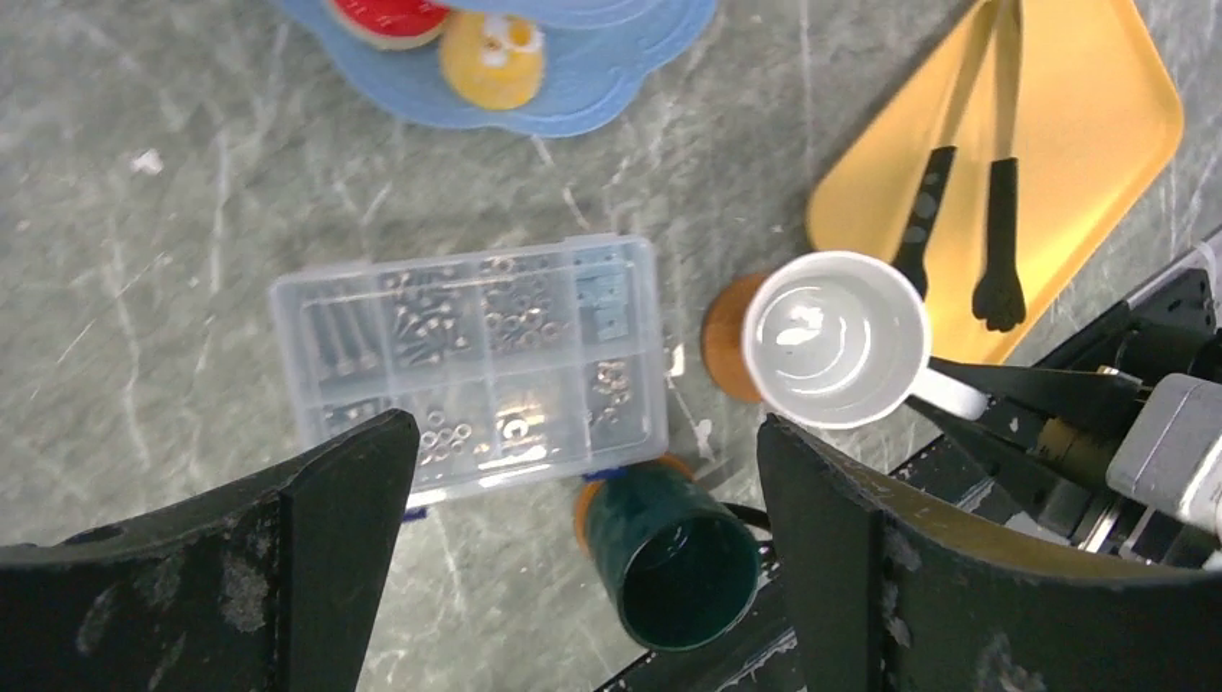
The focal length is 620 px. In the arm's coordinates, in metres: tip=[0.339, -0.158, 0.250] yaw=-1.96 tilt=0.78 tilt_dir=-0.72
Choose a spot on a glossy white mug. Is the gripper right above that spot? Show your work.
Glossy white mug: pixel (837, 335)
Where the gripper would land: (489, 324)
Gap right in the image: about 0.185 m
Gap up in the image: about -0.005 m
Image right, in the arm's axes = (cos(yaw), sin(yaw)) = (cos(-1.96), sin(-1.96)) = (-0.379, -0.925)
Image up, in the arm's axes = (-sin(yaw), cos(yaw)) = (0.925, -0.379)
Move = gap right * image right + gap up * image up = 0.185 * (-0.379, -0.925) + (-0.005) * (0.925, -0.379) = (-0.075, -0.169) m
Goal = tip + move = (0.339, -0.158) + (-0.075, -0.169) = (0.264, -0.327) m
Distance to move = sqrt((-0.075)^2 + (-0.169)^2) = 0.185 m
Lined up (within 0.02 m)? 0.185 >= 0.02, so no
